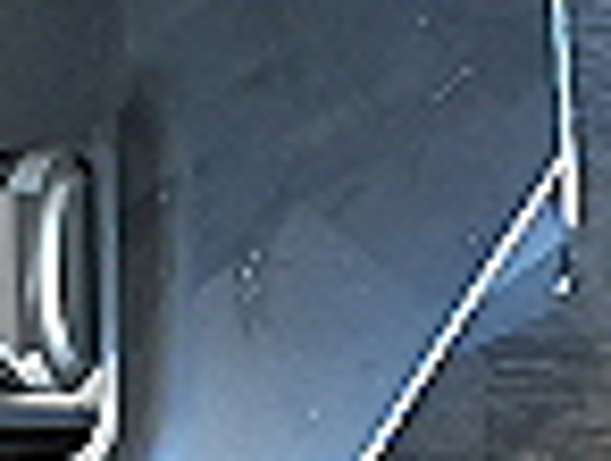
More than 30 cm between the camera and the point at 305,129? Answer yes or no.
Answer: Yes.
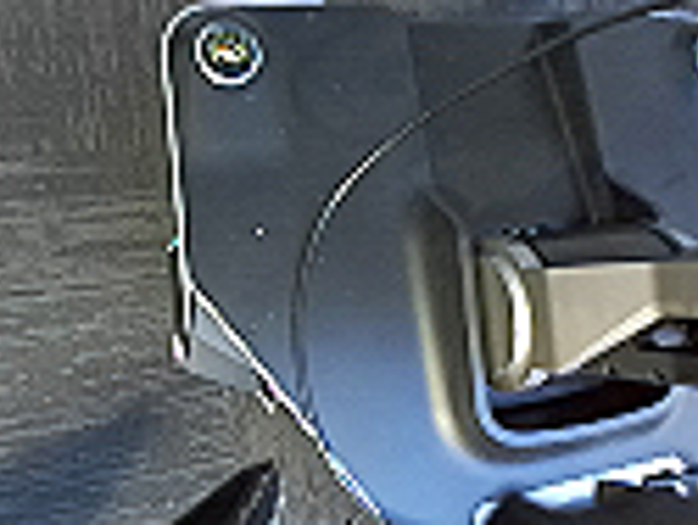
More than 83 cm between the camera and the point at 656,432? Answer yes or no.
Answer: No.
